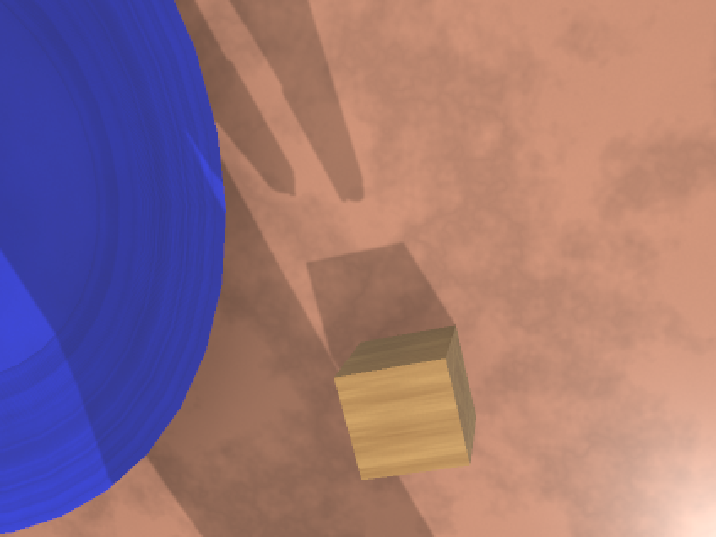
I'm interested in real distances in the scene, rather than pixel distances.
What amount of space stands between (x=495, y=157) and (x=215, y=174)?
85mm

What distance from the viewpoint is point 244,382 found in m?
0.23

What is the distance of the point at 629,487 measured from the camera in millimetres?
202

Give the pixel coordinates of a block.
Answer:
(407,404)

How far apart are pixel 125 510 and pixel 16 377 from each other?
0.07m

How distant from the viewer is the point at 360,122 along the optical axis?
0.20 m

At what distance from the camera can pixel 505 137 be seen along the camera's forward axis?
7.49 inches

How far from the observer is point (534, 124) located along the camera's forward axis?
0.19 meters

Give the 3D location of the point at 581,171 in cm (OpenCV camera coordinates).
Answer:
(6.9, -3.0, 18.7)

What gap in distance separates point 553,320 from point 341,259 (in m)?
0.07

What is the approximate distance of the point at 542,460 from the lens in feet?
0.68

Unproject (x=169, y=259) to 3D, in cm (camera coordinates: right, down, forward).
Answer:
(-6.0, -0.3, 20.8)

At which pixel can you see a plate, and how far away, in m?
(32, 208), 0.230 m

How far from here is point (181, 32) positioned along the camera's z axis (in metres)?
0.18

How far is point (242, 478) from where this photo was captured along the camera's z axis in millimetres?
237
